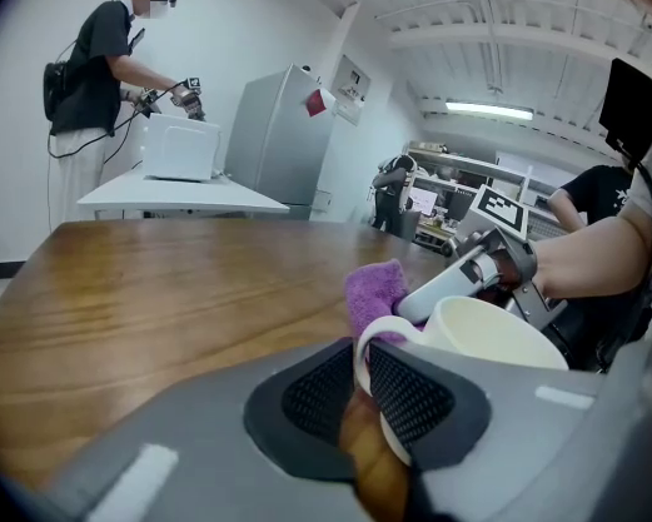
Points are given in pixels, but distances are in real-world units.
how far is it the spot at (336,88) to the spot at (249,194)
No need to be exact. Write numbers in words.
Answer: one hundred seventy-four centimetres
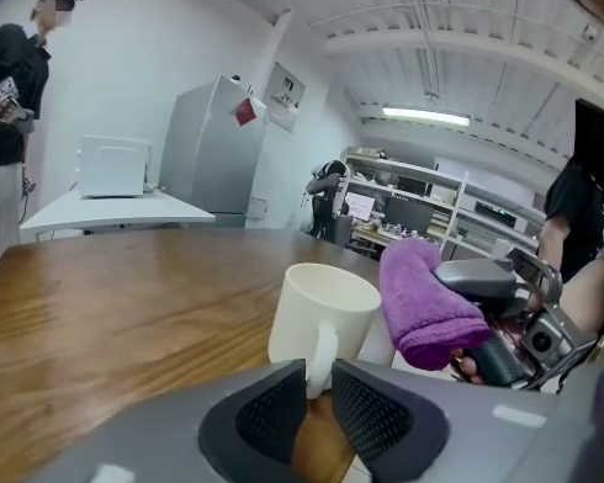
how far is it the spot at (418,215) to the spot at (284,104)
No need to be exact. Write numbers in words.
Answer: two hundred thirty-one centimetres
